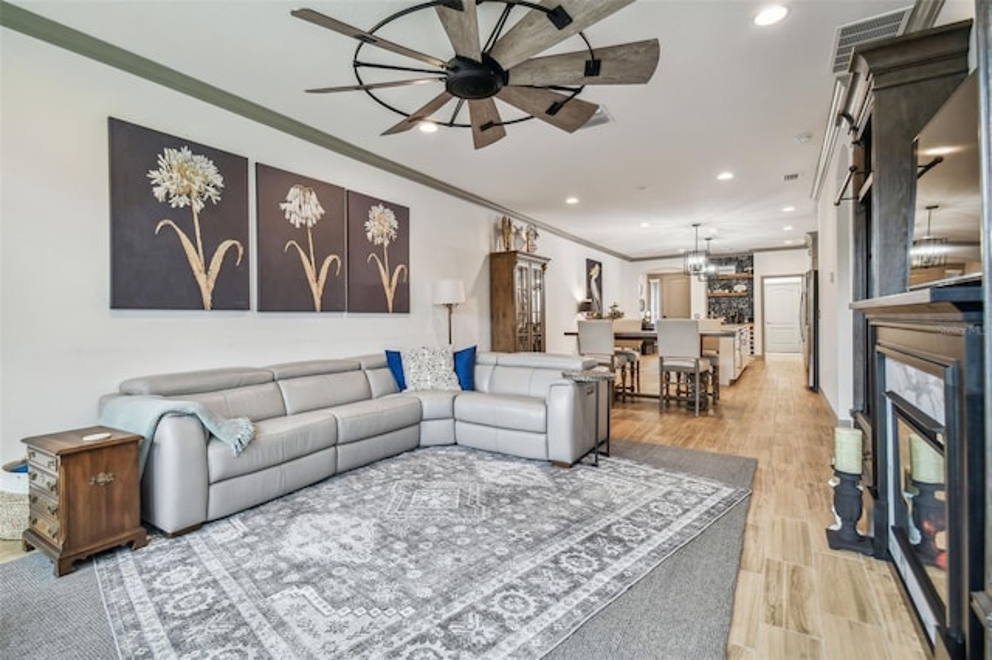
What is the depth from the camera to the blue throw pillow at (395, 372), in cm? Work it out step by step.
Opposite edges: (392, 349), (399, 391)
Real size parallel to the image plane ≈ 39.2 cm
Size in pixels = sqrt((399 - 392)^2 + (391 - 349)^2) = 43 px
Focal length ≈ 460 px
Depth = focal length * real size / size in pixels = 460 * 39.2 / 43 = 419.3 cm
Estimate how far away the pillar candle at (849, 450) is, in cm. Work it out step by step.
Opposite edges: (848, 427), (847, 474)
Real size parallel to the image plane ≈ 22.2 cm
Size in pixels = sqrt((848 - 847)^2 + (474 - 427)^2) = 47 px
Depth = focal length * real size / size in pixels = 460 * 22.2 / 47 = 217.3 cm
